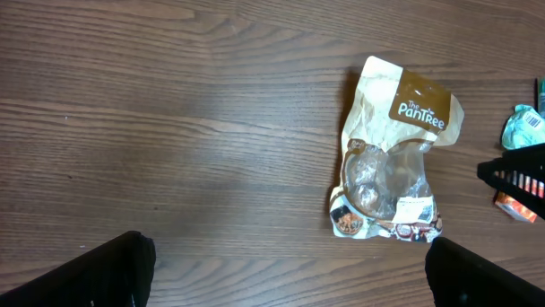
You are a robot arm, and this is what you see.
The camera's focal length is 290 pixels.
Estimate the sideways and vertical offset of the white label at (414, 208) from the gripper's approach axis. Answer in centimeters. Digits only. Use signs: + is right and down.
[15.2, 14.7]

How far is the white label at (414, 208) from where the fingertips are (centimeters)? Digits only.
29.6

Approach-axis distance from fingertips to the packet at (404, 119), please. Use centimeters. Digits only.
23.6

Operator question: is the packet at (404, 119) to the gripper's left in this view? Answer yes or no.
No

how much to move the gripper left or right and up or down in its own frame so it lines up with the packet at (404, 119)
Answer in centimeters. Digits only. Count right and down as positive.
[13.2, 4.5]

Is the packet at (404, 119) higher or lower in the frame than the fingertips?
Higher

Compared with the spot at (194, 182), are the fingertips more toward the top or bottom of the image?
Bottom

